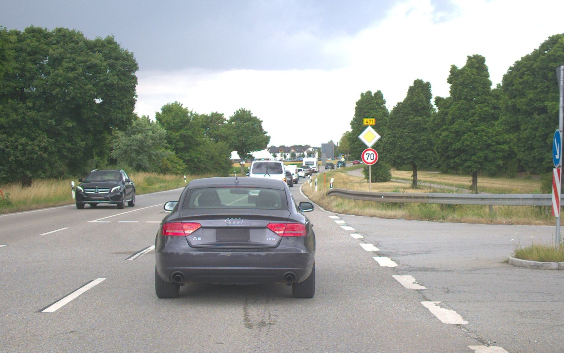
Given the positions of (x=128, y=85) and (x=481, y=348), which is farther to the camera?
(x=128, y=85)

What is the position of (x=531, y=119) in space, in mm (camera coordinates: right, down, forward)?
(13975, -2960, 56012)

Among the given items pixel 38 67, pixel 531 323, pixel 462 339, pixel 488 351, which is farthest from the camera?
pixel 38 67

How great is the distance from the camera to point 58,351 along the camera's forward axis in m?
8.32

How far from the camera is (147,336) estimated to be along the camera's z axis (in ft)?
29.6

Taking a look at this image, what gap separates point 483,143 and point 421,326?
64129 millimetres

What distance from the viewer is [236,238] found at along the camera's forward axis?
10.5m

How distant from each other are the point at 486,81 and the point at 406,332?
218ft

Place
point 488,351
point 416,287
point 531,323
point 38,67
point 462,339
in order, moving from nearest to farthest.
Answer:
point 488,351 < point 462,339 < point 531,323 < point 416,287 < point 38,67

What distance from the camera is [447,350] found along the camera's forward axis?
8.37 metres

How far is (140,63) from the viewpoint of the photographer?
206 ft

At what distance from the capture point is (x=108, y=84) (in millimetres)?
60788

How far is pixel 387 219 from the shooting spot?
29473mm

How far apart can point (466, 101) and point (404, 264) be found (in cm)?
5969

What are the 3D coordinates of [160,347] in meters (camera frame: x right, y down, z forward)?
(-1.02, 1.48, 8.61)

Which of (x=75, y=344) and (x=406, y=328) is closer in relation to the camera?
(x=75, y=344)

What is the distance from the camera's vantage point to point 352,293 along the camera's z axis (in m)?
12.3

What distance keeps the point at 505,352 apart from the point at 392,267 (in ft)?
23.9

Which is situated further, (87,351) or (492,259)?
(492,259)

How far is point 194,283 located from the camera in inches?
410

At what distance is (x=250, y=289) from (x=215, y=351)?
2.38 meters

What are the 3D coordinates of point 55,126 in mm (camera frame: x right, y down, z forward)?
(-13277, -2744, 59633)

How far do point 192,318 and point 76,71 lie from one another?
51.5m
